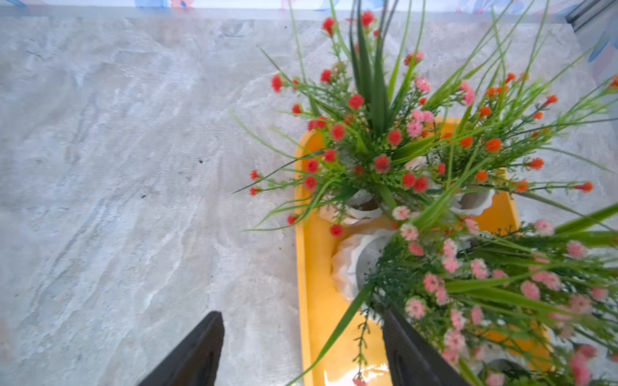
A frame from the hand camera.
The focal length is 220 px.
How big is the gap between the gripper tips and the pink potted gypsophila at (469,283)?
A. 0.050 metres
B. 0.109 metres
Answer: B
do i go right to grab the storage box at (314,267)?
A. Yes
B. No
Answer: A
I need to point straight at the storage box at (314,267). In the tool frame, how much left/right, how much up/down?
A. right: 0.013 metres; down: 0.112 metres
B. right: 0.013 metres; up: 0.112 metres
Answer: A
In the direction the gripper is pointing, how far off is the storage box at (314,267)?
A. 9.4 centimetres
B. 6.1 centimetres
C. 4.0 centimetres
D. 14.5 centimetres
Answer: D
